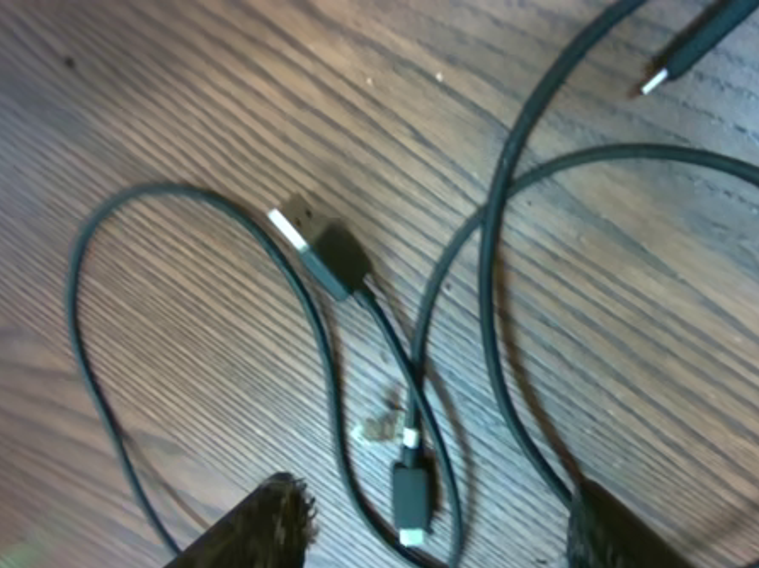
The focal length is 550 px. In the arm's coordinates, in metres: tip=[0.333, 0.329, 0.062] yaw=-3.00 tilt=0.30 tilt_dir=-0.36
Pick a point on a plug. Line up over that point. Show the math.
Plug: pixel (334, 255)
Where the gripper would land: (505, 365)
Gap right in the image ≈ -0.046 m
Gap up in the image ≈ 0.029 m
Image right, in the arm's axes = (cos(yaw), sin(yaw)) = (cos(-3.00), sin(-3.00)) = (-0.990, -0.141)
Image up, in the arm's axes = (-sin(yaw), cos(yaw)) = (0.141, -0.990)
Move = gap right * image right + gap up * image up = -0.046 * (-0.990, -0.141) + 0.029 * (0.141, -0.990) = (0.050, -0.022) m
Goal = tip + move = (0.333, 0.329) + (0.050, -0.022) = (0.383, 0.307) m
Distance to move = sqrt(0.050^2 + (-0.022)^2) = 0.055 m
Lined up to begin with (within 0.02 m)? 0.055 >= 0.02, so no
